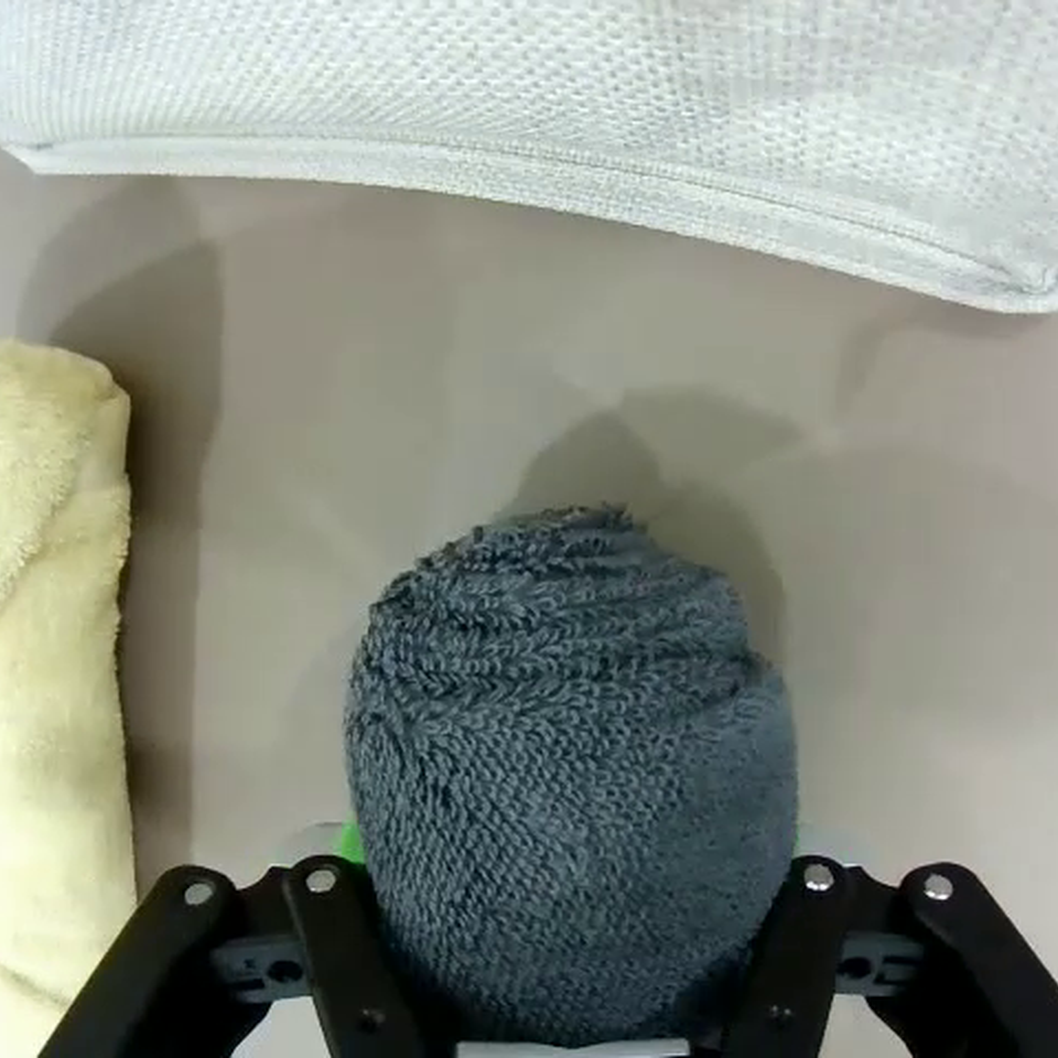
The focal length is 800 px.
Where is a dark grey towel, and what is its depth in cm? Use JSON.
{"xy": [571, 737], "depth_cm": 9.0}
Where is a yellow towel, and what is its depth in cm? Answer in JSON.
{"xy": [7, 825], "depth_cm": 15.0}
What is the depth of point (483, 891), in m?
0.085
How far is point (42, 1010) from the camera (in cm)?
16.5
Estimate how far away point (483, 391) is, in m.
0.161
